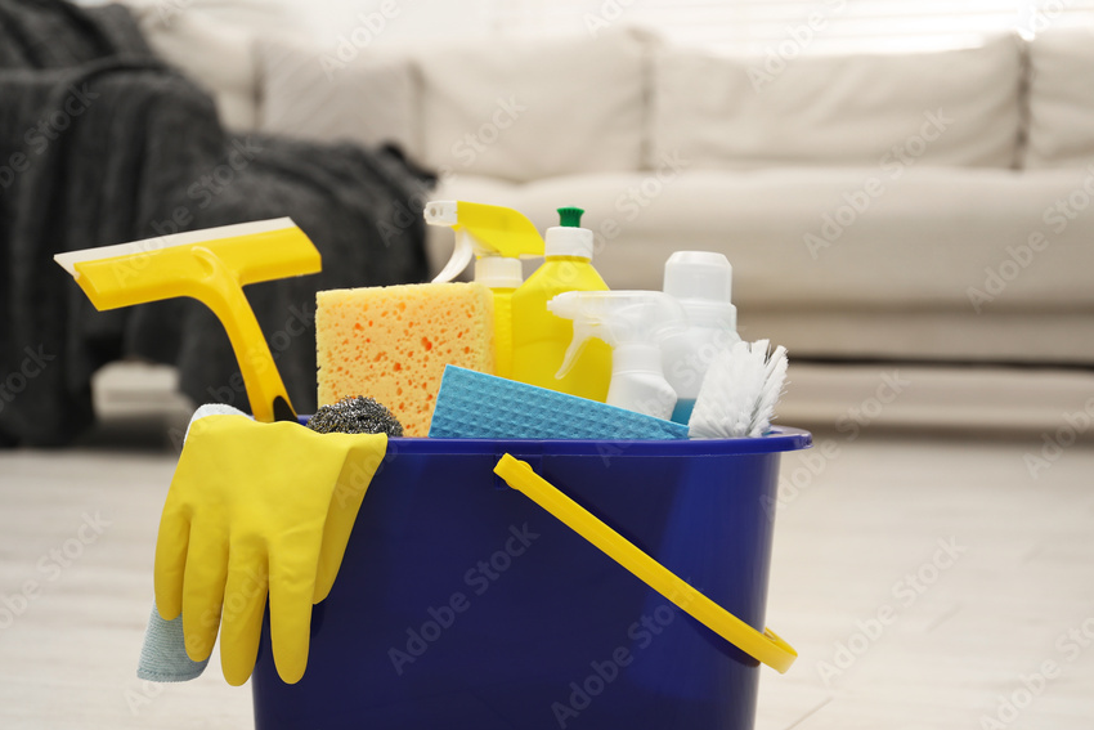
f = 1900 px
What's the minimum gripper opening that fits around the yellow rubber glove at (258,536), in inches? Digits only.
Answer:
5.9
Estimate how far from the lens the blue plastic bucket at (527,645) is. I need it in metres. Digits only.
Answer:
1.158
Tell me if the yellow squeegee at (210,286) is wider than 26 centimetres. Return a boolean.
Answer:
false
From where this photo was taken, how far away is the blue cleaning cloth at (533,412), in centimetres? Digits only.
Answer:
116.0
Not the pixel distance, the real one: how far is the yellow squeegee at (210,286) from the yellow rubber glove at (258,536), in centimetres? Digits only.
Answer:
21.5
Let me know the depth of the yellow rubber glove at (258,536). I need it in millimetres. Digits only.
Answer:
1116
